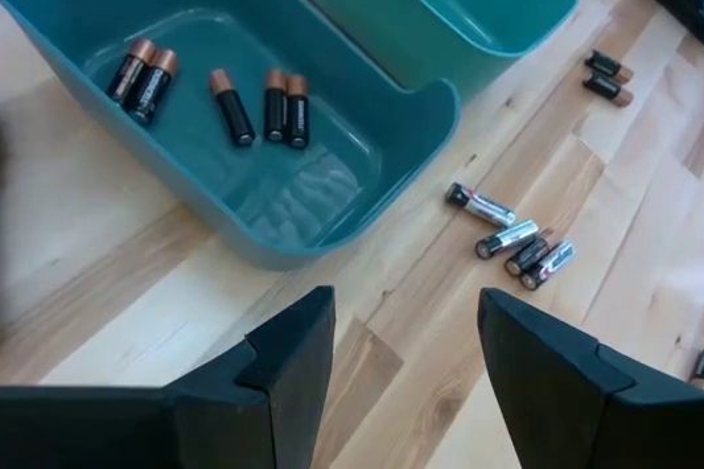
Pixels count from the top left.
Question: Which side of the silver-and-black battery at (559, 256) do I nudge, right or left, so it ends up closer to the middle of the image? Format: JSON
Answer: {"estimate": "right"}

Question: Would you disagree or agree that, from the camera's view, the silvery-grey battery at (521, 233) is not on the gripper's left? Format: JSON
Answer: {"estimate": "agree"}

